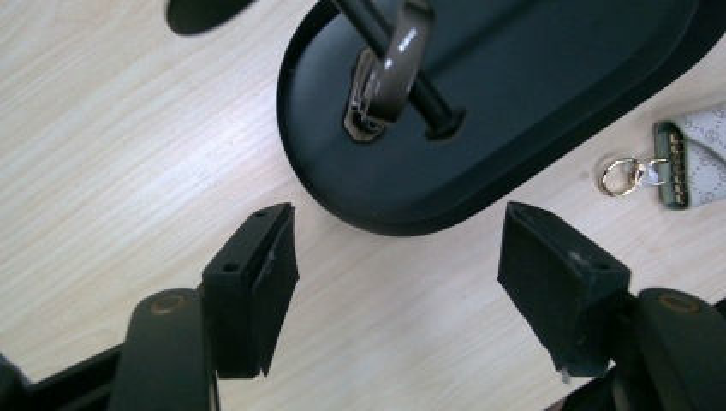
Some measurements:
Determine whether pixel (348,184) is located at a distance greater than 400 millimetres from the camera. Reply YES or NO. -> NO.
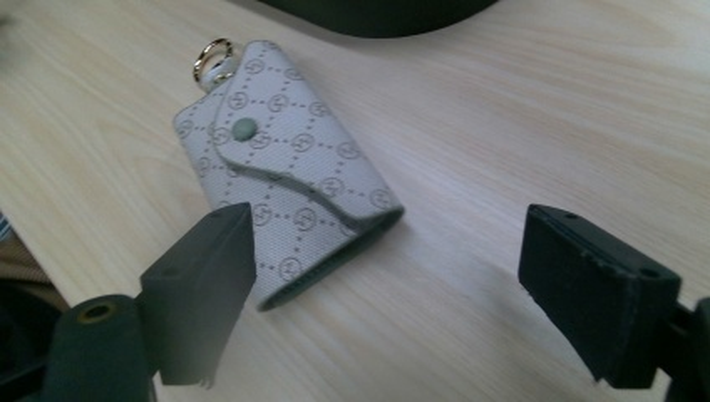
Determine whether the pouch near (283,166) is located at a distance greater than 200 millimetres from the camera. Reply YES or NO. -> NO.
